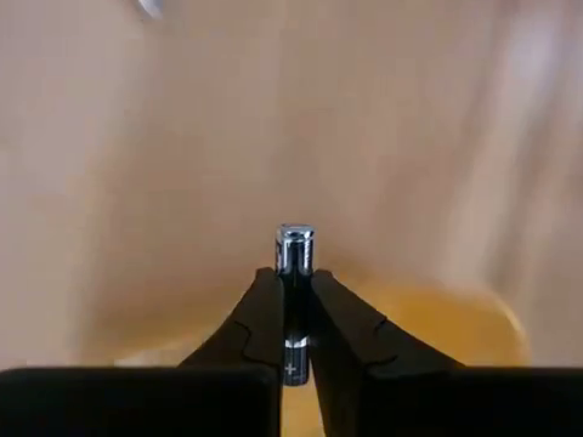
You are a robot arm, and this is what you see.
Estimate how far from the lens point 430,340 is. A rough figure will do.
About 26 cm from the camera.
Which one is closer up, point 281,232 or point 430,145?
Point 281,232 is the nearer one.
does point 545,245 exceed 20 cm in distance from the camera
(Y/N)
Y
